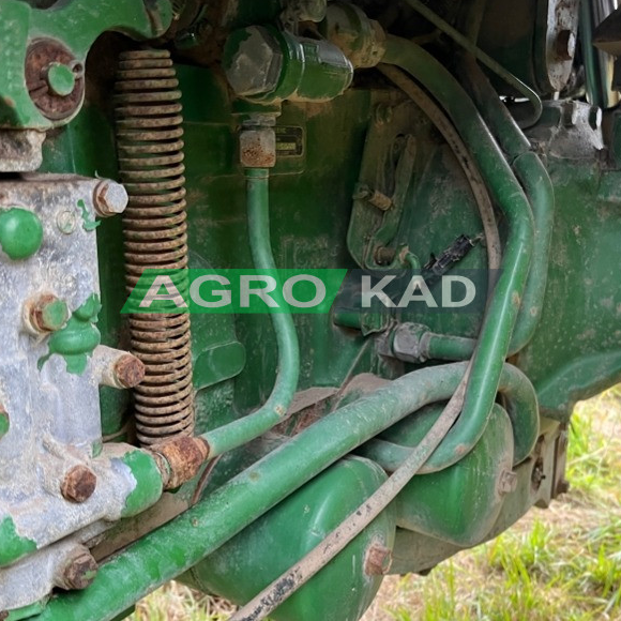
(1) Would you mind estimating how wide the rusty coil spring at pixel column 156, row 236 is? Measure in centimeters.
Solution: 3.8 cm
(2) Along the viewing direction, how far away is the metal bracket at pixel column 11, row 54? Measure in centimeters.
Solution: 57.1 cm
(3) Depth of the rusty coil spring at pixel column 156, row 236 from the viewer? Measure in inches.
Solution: 28.1 in
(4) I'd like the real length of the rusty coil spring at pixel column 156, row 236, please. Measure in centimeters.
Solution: 24.0 cm
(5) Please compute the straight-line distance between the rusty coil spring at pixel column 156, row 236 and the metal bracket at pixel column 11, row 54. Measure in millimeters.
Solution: 172 mm
